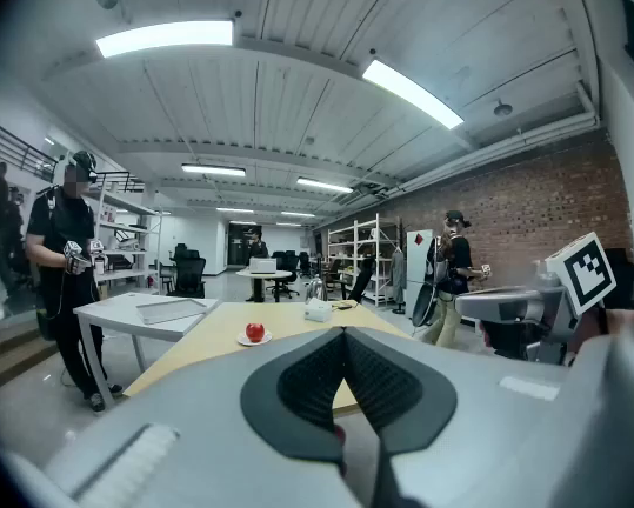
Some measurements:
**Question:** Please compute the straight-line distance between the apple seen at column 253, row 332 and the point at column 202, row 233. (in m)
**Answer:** Somewhere around 6.12 metres.

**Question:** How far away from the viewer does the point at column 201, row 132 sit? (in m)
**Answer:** Looks like 2.16 metres.

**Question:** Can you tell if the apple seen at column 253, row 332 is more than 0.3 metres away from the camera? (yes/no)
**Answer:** Yes.

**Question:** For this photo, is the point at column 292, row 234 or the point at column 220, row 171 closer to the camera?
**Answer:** Pretty sure it's the point at column 220, row 171.

